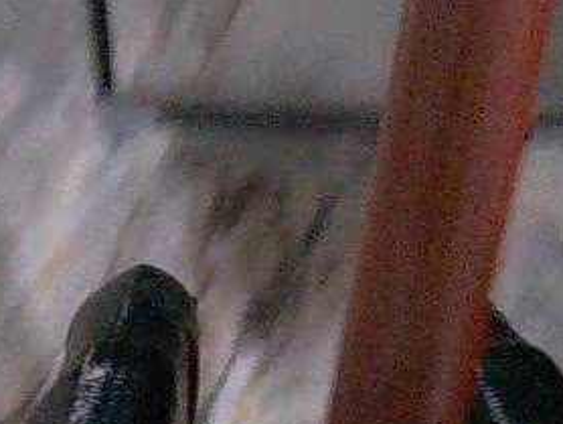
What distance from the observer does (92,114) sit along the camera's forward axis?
2.767 feet

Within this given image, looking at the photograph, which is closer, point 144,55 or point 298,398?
point 298,398

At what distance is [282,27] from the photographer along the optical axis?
89.5 cm

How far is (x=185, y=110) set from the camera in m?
0.843

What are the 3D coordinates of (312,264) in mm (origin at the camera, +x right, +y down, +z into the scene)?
(29, 53, 808)

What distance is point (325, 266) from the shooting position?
81.0 cm

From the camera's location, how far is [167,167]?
830 millimetres

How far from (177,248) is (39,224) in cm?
13.9

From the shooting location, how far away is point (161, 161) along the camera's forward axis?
0.832 metres

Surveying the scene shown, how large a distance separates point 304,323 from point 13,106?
373mm

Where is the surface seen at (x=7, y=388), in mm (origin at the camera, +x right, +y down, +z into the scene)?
(-259, 166, 744)

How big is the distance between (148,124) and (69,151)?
85 mm

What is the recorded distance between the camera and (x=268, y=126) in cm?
85.1

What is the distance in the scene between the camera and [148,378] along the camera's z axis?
70 millimetres

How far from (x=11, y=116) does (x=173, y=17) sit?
201mm
